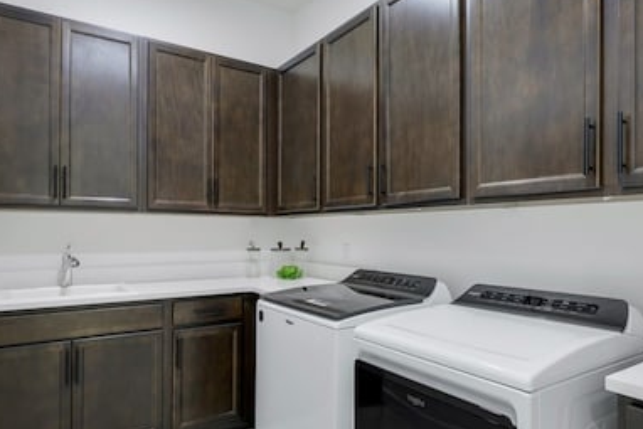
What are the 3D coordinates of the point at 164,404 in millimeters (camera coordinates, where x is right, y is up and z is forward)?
(-884, -1081, 2608)

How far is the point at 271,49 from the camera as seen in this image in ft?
12.2

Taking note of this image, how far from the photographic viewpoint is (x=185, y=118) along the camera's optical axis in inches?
118

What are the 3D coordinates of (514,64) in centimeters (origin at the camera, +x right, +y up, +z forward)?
(68, 53, 161)

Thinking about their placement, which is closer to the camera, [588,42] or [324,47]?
[588,42]

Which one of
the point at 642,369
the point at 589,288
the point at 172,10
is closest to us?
the point at 642,369

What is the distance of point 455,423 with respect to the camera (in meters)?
1.29

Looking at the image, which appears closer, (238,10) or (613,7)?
(613,7)

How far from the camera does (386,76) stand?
2199 mm

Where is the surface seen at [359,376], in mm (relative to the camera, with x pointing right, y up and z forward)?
(144, -596, 1666)

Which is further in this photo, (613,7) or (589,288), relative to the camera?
(589,288)

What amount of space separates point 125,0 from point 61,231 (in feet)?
5.10

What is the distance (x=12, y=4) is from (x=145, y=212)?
1.38 metres

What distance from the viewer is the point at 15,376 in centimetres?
226

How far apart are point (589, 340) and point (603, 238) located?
55 centimetres

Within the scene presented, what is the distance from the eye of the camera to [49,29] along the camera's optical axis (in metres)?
2.61

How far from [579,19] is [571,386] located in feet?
3.58

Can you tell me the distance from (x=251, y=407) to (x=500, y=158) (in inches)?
85.6

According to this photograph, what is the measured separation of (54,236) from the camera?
9.46 feet

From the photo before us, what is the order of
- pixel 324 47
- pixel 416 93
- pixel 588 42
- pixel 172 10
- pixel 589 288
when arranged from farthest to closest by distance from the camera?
pixel 172 10 > pixel 324 47 > pixel 416 93 > pixel 589 288 > pixel 588 42

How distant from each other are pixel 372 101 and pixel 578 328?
137 cm

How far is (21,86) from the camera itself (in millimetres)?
2518

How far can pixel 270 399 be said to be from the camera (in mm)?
2232
